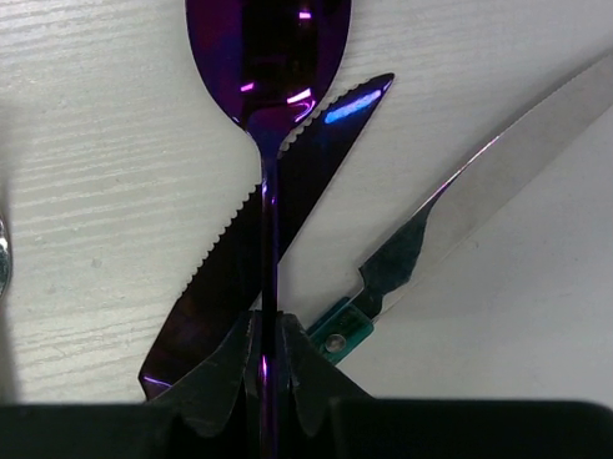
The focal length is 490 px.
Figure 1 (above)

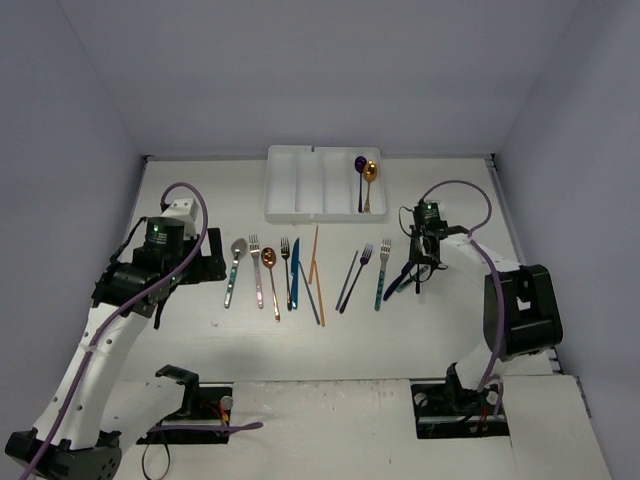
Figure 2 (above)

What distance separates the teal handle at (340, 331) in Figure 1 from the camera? 14.9 cm
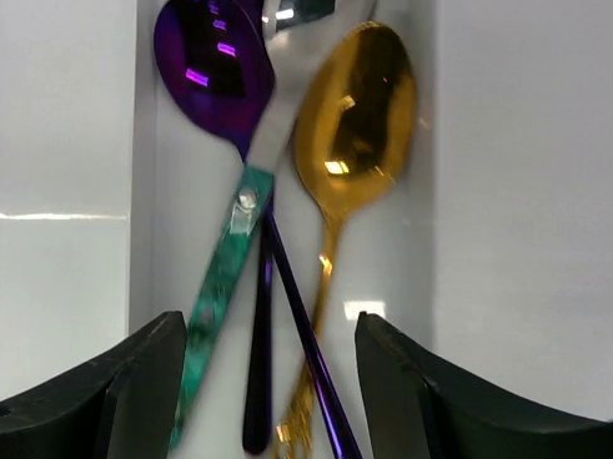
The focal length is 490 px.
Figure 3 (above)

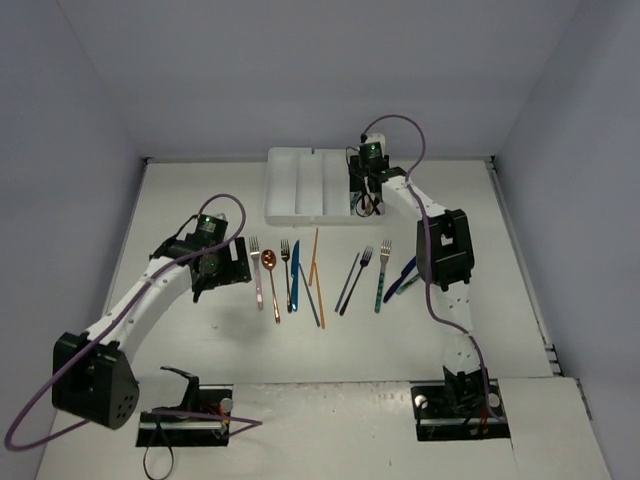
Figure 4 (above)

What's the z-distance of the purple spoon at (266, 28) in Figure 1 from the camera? 12.2 cm
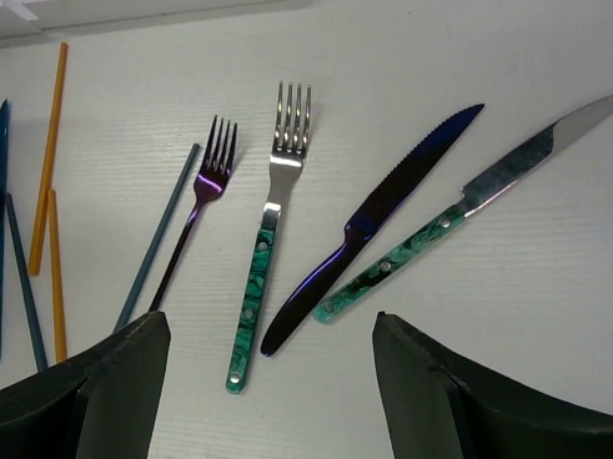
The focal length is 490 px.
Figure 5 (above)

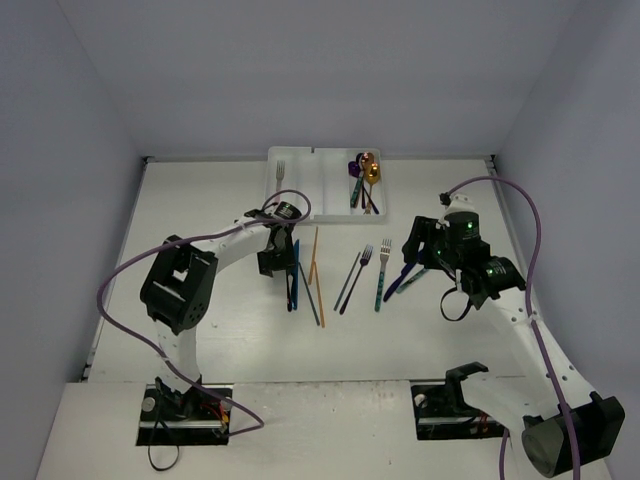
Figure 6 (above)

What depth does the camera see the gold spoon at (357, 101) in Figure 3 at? 17.7 cm
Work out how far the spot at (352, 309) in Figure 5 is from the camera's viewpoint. 32.6 cm
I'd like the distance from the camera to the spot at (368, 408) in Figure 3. 12.8 cm
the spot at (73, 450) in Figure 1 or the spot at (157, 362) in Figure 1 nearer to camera the spot at (73, 450) in Figure 1
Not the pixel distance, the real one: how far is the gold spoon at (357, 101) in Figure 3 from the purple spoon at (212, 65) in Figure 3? 5.4 cm
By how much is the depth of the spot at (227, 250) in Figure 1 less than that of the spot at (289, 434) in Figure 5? 18.3 cm
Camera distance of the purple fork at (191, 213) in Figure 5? 35.0 cm
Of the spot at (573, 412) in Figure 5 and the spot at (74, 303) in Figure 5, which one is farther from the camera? the spot at (74, 303) in Figure 5
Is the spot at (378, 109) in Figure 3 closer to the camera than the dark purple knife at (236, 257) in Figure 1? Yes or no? no
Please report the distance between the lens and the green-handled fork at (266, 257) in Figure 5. 33.0 cm
